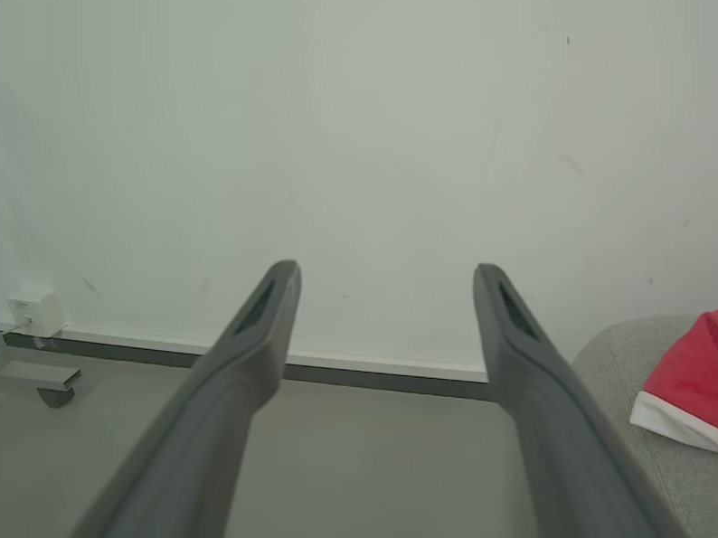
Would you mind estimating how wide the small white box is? ~9.6 centimetres
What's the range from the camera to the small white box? ~89.8 centimetres
